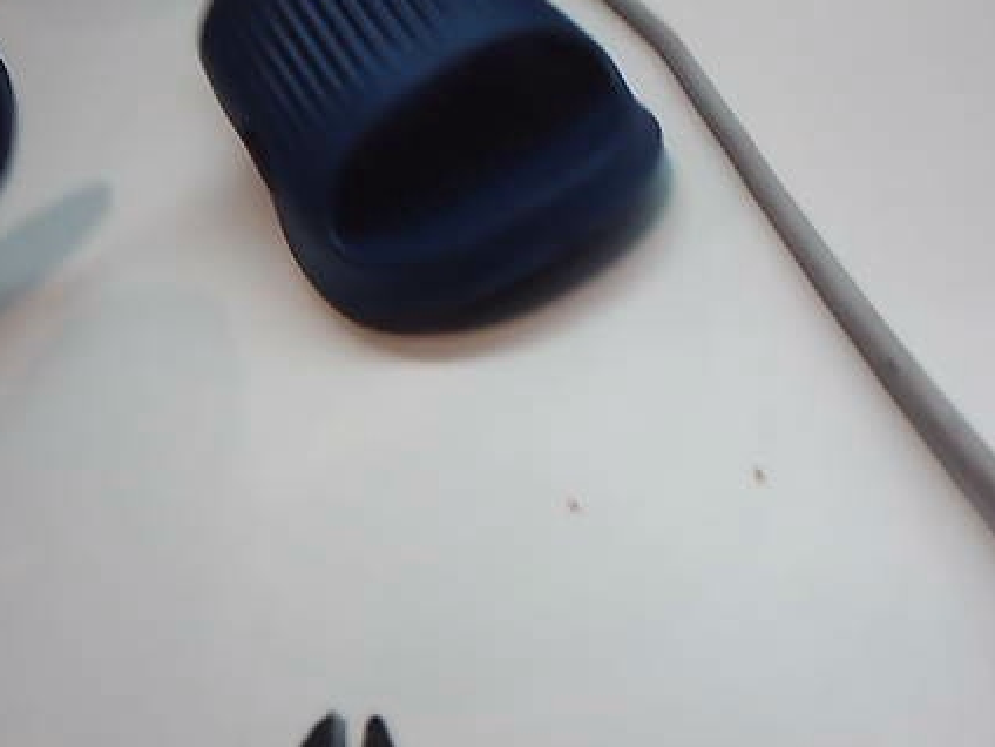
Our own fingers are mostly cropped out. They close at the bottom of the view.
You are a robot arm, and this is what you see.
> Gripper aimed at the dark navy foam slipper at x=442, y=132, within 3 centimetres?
no
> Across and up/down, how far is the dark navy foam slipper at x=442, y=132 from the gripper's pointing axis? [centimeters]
The sideways and vertical offset from the gripper's axis to the dark navy foam slipper at x=442, y=132 is 0.1 centimetres right and 4.1 centimetres down.
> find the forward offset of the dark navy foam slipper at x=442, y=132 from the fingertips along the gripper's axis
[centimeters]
Along the gripper's pointing direction, the dark navy foam slipper at x=442, y=132 lies ahead of the fingertips by 24.5 centimetres.
